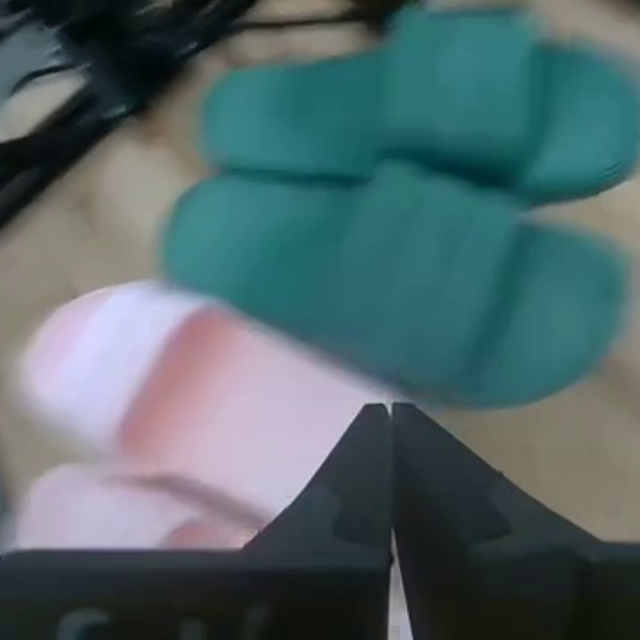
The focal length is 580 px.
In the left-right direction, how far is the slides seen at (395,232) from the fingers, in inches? 0.6in to the right to line up with the slides seen at (395,232).
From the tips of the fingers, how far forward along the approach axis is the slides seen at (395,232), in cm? About 17.1cm along the axis.
